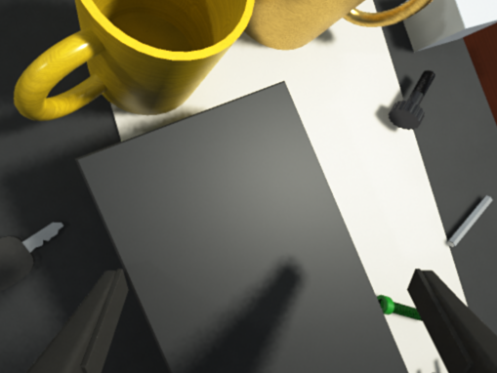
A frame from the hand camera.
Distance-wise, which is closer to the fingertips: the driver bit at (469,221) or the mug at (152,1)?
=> The mug
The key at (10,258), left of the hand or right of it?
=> Left
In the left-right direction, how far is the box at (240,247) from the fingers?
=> 1.0 cm left
